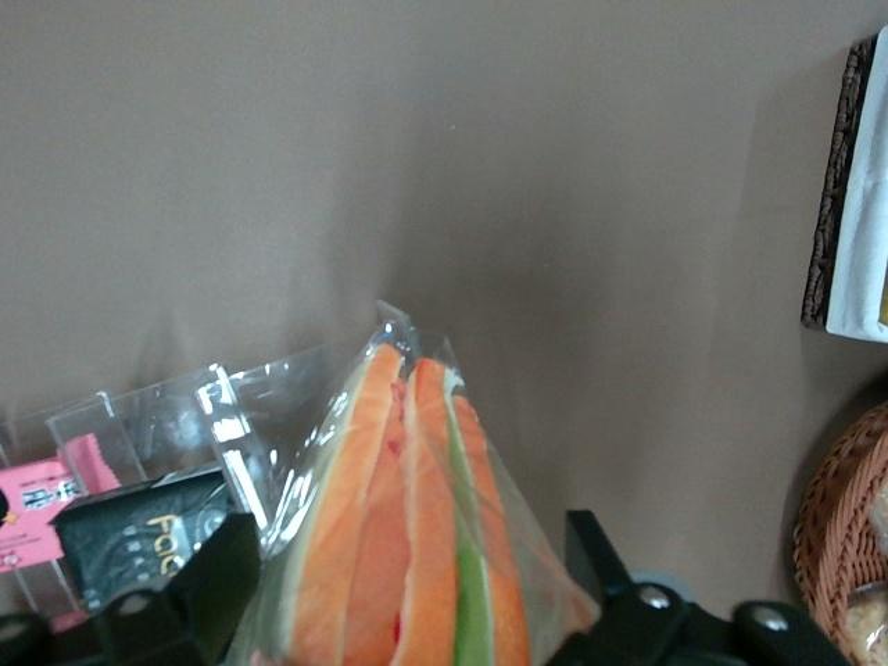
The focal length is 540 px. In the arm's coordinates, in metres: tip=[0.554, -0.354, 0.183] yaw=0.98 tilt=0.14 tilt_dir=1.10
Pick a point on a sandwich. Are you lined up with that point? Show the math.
Sandwich: at (418, 557)
Where the gripper would land: (416, 517)
Gap right in the picture ≈ -0.001 m
Gap up in the picture ≈ -0.002 m
Picture right, in the arm's axes = (cos(yaw), sin(yaw)) = (cos(0.98), sin(0.98)) = (0.557, 0.830)
Picture up, in the arm's axes = (-sin(yaw), cos(yaw)) = (-0.830, 0.557)
Move = gap right · picture right + gap up · picture up = -0.001 · (0.557, 0.830) + (-0.002) · (-0.830, 0.557) = (0.001, -0.002) m
Target = tip + move = (0.554, -0.354) + (0.001, -0.002) = (0.555, -0.356) m
Distance to move = √(0.001² + (-0.002)²) = 0.002 m
Lined up (within 0.02 m)? 0.002 < 0.02, so yes
